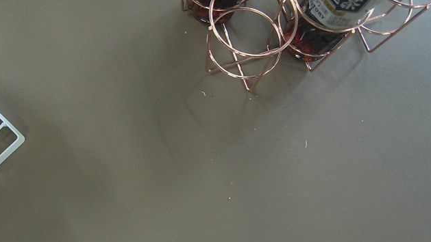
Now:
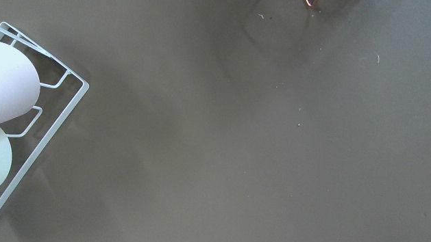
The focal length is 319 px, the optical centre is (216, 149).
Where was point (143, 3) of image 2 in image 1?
[92, 66]
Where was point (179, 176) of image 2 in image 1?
[105, 241]
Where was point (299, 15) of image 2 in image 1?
[238, 96]
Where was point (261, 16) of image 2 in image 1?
[203, 93]
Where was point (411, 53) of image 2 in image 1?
[335, 142]
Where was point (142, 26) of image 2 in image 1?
[88, 88]
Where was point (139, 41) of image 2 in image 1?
[83, 102]
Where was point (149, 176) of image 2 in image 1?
[74, 237]
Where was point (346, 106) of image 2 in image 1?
[274, 185]
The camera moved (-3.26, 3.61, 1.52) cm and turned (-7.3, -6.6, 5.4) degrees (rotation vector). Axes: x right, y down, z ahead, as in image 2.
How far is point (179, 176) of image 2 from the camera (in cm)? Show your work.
In image 1: (105, 241)
Lens distortion: small
Without the rotation = (105, 241) rotated by (7.3, 6.6, -5.4) degrees = (154, 204)
Parallax in y = 204 - 176 = 28 px
Pixels from centre = 204 - 149 = 55 px
Depth = (focal length * move down - pixels from centre * move ahead) / parallax = (319 * 3.61 - 55 * 1.52) / 28 = (1151.59 - 83.6) / 28 = 1067.99 / 28 = 38.1 cm
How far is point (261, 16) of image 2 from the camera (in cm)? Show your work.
In image 1: (203, 93)
Lens distortion: small
Without the rotation = (203, 93) rotated by (7.3, 6.6, -5.4) degrees = (233, 50)
Parallax in y = 50 - 16 = 34 px
Pixels from centre = 50 - 149 = -99 px
Depth = (focal length * move down - pixels from centre * move ahead) / parallax = (319 * 3.61 - (-99) * 1.52) / 34 = (1151.59 - (-150.48)) / 34 = 1302.07 / 34 = 38.3 cm
